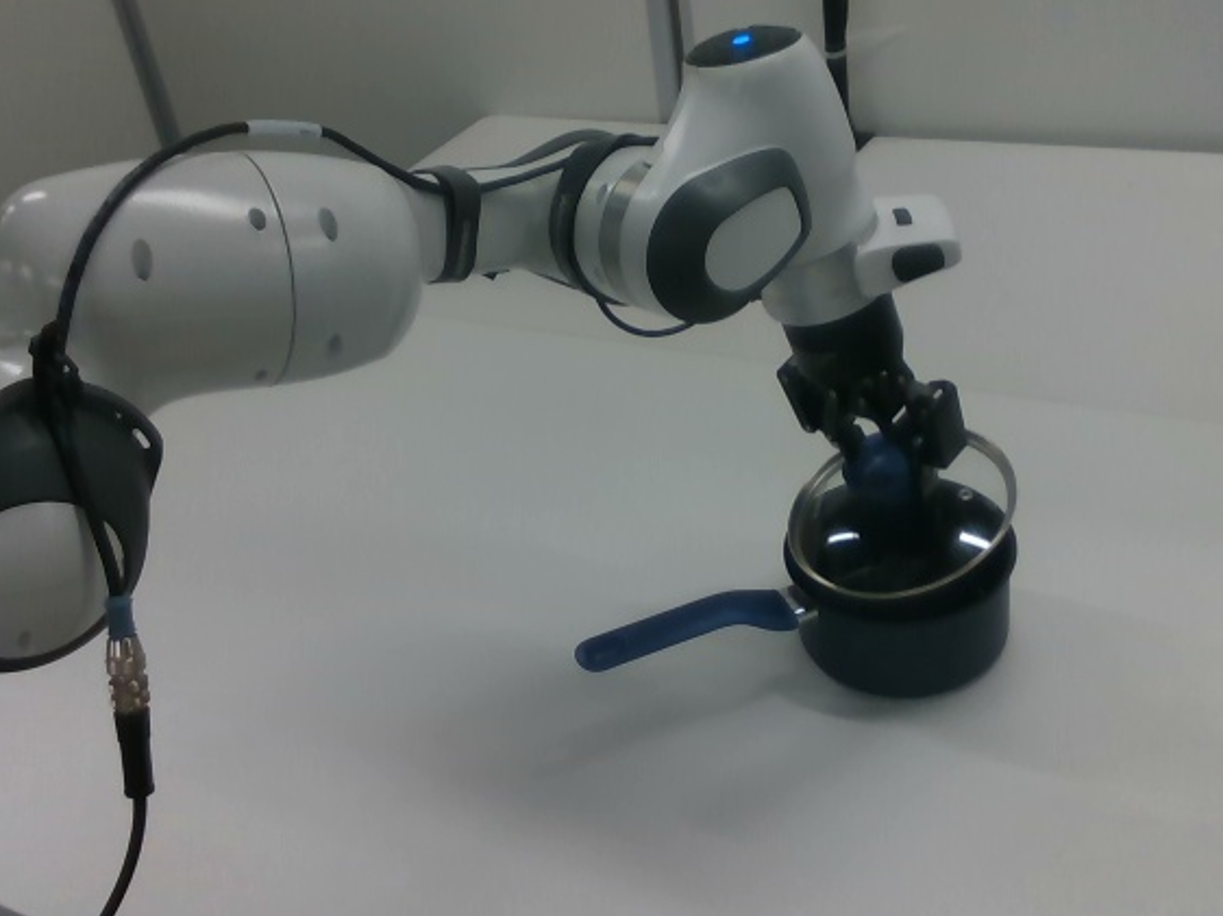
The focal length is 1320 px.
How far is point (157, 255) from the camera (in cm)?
55.0
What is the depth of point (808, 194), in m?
0.77
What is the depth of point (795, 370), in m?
0.94
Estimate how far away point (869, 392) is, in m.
0.89
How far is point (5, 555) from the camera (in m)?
0.49
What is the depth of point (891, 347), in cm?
85.8
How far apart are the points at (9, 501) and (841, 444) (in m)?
0.60
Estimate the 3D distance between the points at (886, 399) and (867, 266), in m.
0.11
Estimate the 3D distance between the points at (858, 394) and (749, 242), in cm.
19.3
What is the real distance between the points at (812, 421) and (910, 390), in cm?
10.7
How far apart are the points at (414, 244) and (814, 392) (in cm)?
40.8
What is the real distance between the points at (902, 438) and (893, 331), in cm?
7.9
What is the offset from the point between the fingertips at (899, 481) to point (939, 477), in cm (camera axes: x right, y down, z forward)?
1.9, -0.5, -4.1
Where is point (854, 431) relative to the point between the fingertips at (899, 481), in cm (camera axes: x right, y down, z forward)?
-3.3, -3.6, 0.1
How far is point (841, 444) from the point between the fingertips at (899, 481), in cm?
5.0
